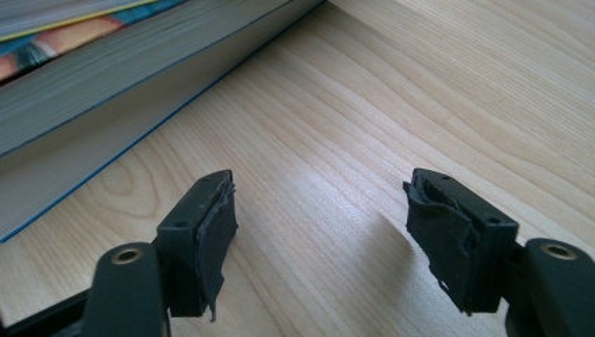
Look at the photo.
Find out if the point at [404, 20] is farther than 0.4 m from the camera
no
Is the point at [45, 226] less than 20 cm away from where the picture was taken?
yes
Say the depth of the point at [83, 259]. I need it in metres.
The camera is 0.098 m from the point at [83, 259].
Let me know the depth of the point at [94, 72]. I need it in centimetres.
8.1 cm.
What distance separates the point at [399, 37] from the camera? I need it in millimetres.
166 mm, roughly.
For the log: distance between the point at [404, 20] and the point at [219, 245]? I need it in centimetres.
It comes to 16.5 cm.
